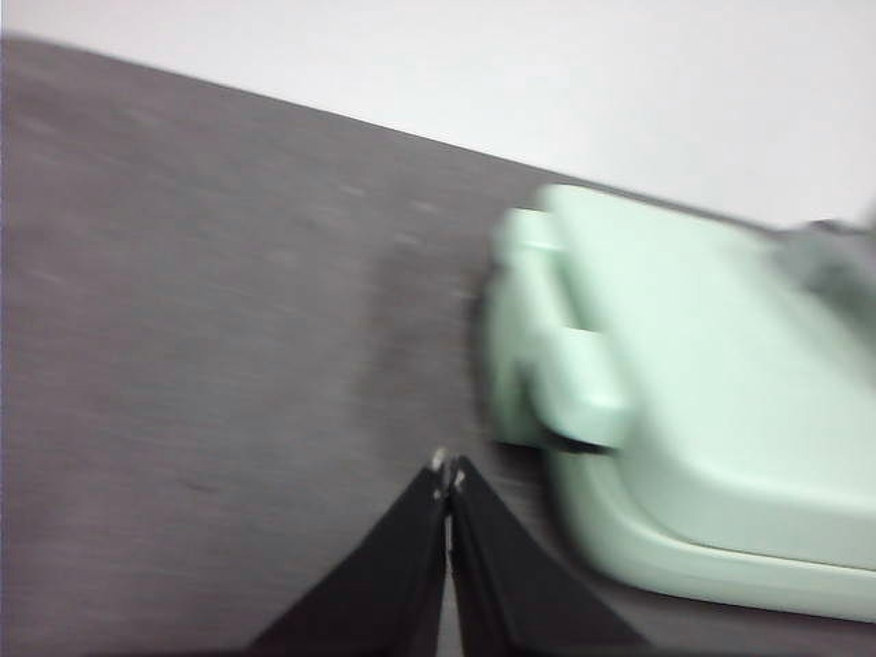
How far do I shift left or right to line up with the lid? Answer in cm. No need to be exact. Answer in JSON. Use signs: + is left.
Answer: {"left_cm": -10}
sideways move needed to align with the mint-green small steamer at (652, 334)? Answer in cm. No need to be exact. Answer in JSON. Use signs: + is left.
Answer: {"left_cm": -9}
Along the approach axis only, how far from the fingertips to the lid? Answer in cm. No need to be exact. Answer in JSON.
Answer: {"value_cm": 8}
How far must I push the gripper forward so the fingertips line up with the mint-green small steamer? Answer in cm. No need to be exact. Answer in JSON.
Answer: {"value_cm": 14}
